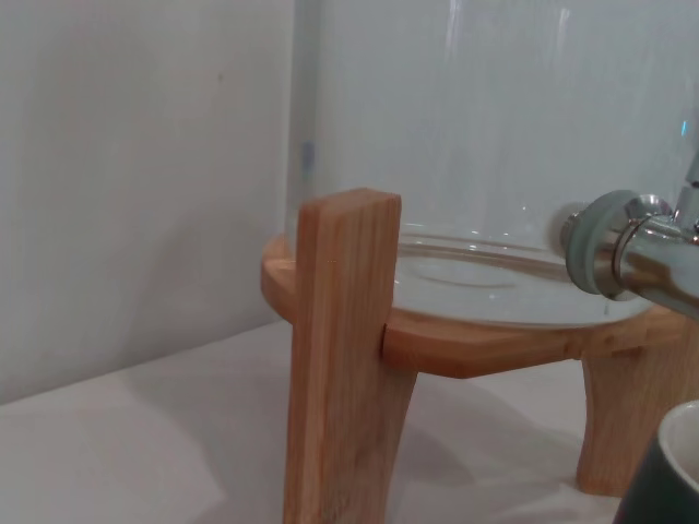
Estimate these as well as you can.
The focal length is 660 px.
For the log: distance between the faucet at [634, 257] and pixel [474, 436]? A rough figure will do.
Answer:
Estimated: 177 mm.
For the log: distance between pixel [172, 380] and pixel [134, 130]? A rough figure will do.
Answer:
Estimated: 138 mm.
For the log: distance between pixel [185, 313] and pixel [627, 469]? A rough figure will do.
Answer:
Estimated: 261 mm.
For the log: distance between pixel [367, 150] and pixel [243, 182]? A rough figure will do.
Answer:
Estimated: 212 mm.
Estimate how far from the lens the faucet at [634, 257] is. A rough figure will do.
Answer:
Maybe 190 mm.
Is pixel [185, 313] less than 170 mm from the camera? Yes or no?
Answer:
no
Camera-wise, pixel [243, 182] or pixel [134, 130], which is closer?
Answer:
Pixel [134, 130] is nearer the lens.
how about pixel [367, 150], is it farther than 300 mm from the camera
Yes or no?
Answer:
no
